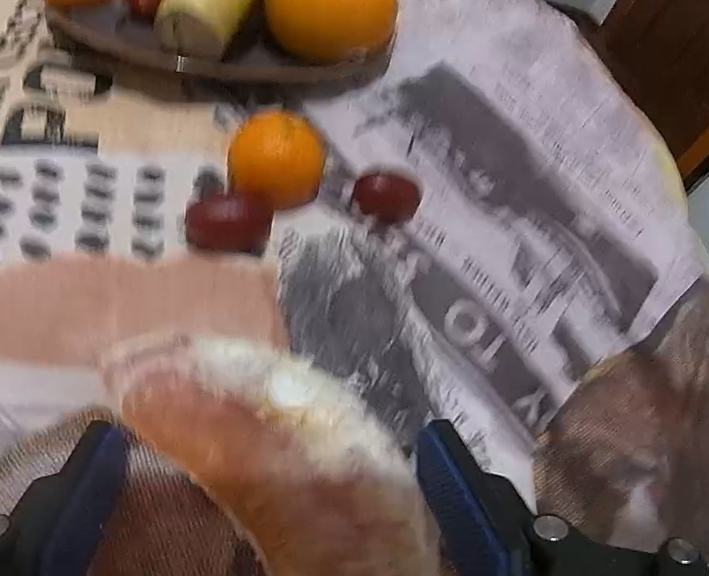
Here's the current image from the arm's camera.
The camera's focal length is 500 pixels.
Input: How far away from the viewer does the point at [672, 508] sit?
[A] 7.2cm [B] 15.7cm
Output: B
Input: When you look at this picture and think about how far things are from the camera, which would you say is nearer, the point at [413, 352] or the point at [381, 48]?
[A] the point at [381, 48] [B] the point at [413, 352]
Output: B
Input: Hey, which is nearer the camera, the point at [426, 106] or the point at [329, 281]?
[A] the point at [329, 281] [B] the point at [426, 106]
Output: A
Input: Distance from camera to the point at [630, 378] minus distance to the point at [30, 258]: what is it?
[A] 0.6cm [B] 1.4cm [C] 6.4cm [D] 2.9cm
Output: C
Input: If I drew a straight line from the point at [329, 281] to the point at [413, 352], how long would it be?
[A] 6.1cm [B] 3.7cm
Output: B
